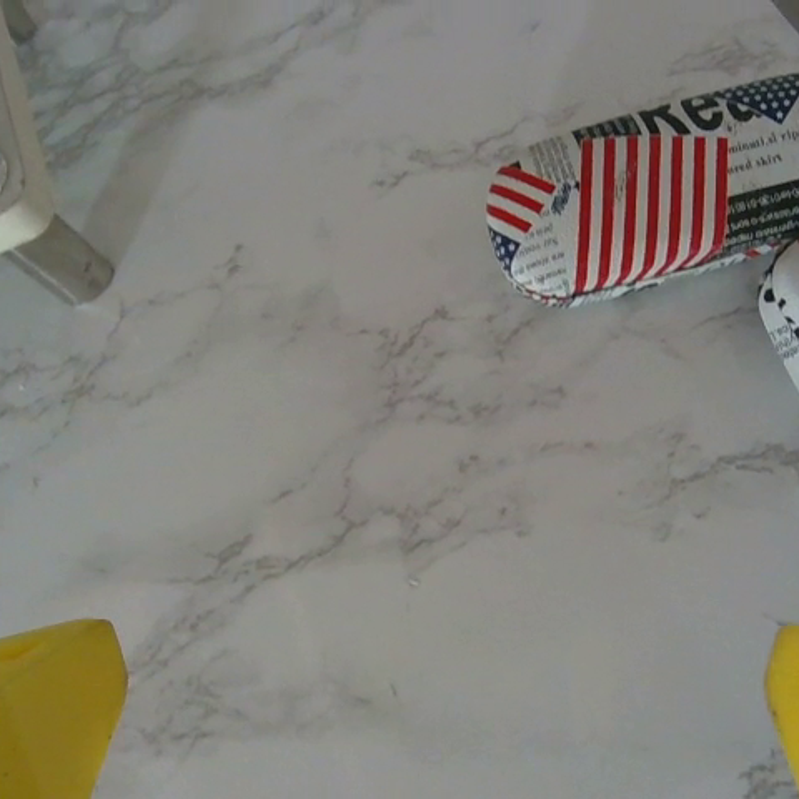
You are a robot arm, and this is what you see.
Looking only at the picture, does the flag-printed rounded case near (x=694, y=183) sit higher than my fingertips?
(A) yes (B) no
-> (A)
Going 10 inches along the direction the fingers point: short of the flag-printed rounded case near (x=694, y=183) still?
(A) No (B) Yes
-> (A)
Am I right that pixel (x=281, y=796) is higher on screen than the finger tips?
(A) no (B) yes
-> (A)
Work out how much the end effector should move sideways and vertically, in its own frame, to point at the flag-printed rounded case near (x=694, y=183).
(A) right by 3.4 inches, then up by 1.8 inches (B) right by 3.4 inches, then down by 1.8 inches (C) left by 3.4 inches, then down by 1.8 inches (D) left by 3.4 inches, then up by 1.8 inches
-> (A)
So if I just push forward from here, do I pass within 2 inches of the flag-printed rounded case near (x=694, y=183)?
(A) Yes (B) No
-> (B)
